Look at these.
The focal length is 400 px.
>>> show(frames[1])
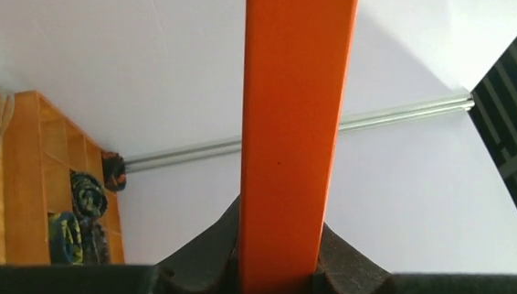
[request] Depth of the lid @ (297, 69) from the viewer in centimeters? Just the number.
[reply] 6
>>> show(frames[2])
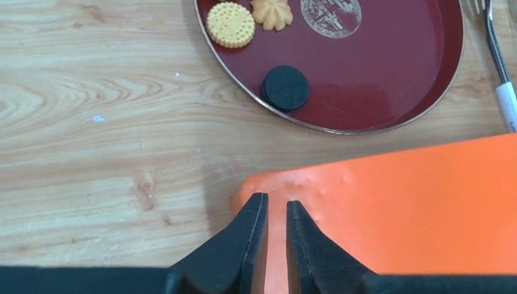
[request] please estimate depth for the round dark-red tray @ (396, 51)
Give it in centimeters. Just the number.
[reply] 44
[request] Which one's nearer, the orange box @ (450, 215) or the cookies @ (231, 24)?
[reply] orange box
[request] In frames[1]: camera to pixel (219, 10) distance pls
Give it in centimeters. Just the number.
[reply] 54
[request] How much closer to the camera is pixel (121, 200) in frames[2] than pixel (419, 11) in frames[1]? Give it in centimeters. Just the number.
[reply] 32
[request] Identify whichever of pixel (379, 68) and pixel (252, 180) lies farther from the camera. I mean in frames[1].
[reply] pixel (379, 68)
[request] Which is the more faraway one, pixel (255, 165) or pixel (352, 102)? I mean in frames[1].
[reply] pixel (352, 102)
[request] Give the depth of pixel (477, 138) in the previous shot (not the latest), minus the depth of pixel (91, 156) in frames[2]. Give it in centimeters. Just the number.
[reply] 58
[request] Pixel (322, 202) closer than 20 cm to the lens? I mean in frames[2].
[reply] no
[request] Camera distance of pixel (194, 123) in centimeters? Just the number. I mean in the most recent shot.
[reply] 38
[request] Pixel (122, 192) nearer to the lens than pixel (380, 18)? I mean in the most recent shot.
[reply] yes
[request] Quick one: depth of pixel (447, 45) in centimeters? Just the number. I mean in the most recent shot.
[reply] 45
